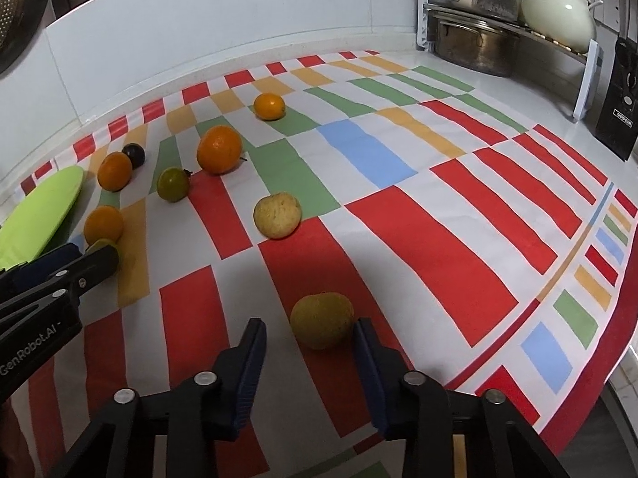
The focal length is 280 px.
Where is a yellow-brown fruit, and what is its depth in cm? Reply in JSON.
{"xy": [322, 320], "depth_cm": 11.5}
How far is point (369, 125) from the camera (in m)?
0.253
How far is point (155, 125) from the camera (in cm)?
33.5
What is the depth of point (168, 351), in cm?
13.0
